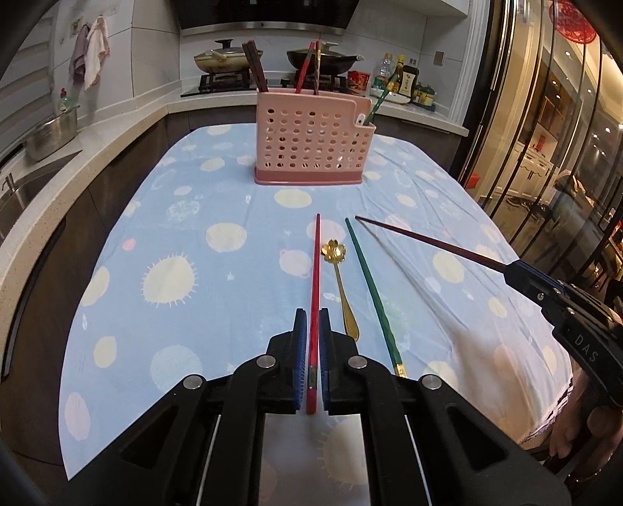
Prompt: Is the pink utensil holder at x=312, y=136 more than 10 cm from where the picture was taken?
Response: Yes

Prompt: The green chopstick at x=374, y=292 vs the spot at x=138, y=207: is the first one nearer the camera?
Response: Yes

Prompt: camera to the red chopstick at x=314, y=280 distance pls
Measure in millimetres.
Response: 242 mm

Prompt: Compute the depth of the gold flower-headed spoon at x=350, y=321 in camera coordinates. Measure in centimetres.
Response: 21.5 cm

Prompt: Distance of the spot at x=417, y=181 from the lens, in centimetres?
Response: 44.9 cm

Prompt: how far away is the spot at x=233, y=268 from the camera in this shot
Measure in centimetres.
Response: 24.1 cm

